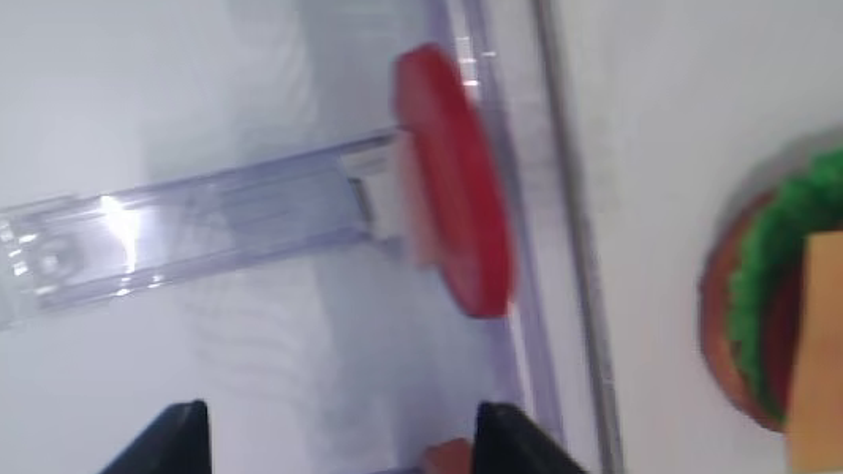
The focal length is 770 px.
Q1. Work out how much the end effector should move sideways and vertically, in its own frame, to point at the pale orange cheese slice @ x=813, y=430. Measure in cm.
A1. Right: 16.2 centimeters, then down: 8.3 centimeters

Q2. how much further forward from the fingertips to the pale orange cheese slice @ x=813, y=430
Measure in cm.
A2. 12.2 centimeters

